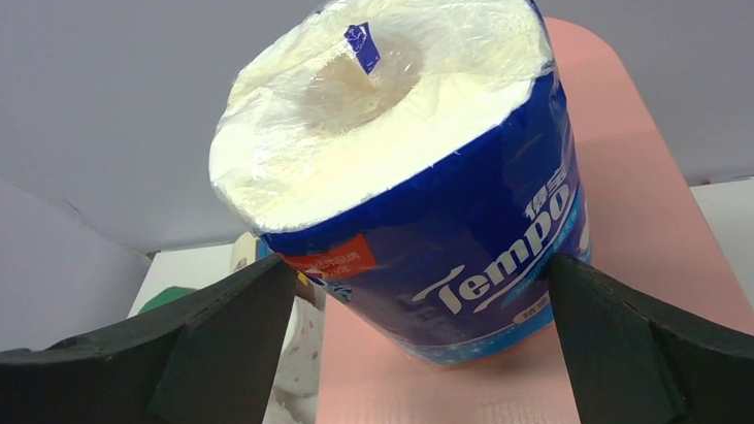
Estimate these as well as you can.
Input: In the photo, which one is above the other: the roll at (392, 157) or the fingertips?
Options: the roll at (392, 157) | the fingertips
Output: the roll at (392, 157)
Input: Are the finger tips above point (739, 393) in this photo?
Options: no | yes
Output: yes
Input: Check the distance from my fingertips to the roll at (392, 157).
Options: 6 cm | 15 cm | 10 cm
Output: 6 cm
